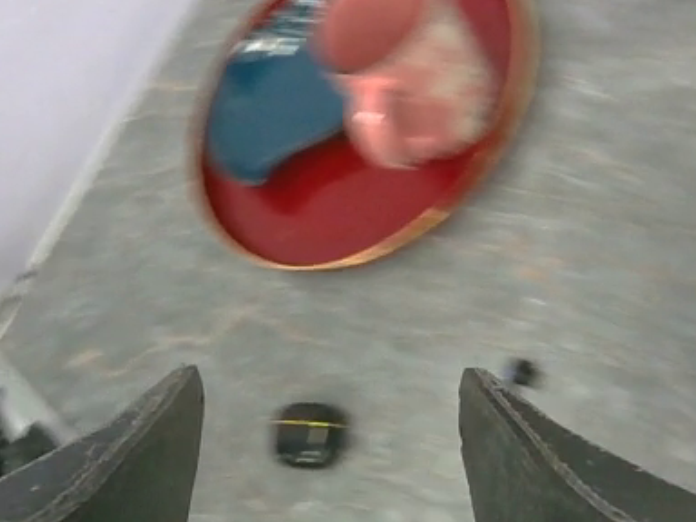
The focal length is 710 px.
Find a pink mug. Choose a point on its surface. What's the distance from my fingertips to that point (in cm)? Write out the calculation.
Where the fingertips would meet: pixel (329, 383), depth ≈ 14.9 cm
Pink mug: pixel (397, 42), depth ≈ 41.5 cm
Ahead = object depth - fingertip depth = 41.5 - 14.9 = 26.6 cm
Right of the fingertips ≈ 3.6 cm
Down from the fingertips ≈ -16.2 cm
Straight-line distance = √(ahead² + right² + down²) = √(26.6² + 3.6² + (-16.2)²) = 31.4 cm
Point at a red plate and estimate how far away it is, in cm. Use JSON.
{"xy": [328, 211], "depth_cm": 55.2}
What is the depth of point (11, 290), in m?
0.777
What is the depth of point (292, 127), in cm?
56.7
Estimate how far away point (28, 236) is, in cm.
79.8
